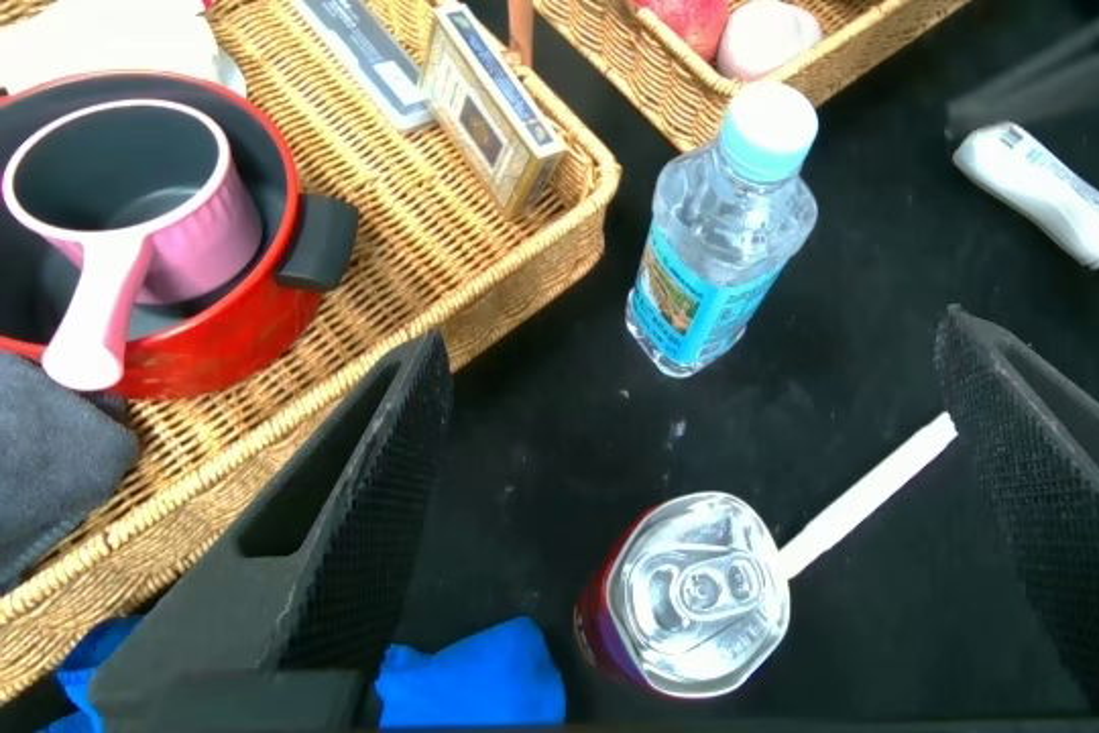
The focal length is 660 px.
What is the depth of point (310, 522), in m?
0.083
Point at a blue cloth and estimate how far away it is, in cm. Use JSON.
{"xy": [485, 683], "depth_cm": 25.6}
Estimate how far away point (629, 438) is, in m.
0.352
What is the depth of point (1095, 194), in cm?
42.7
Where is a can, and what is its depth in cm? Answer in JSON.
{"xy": [684, 601], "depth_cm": 18.0}
